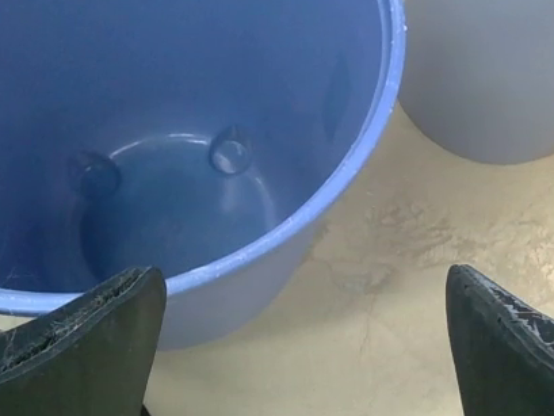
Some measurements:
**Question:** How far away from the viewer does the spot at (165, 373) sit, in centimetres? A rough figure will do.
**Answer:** 45 centimetres

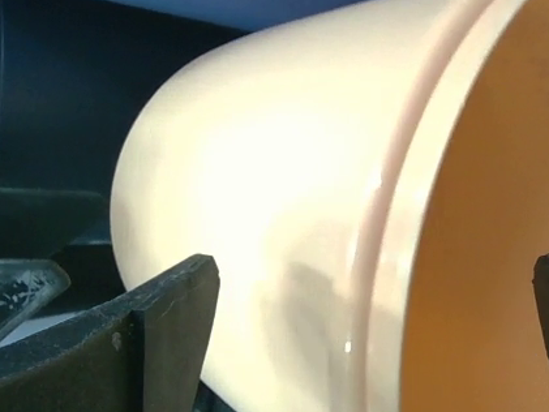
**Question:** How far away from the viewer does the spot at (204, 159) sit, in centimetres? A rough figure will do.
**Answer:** 20 centimetres

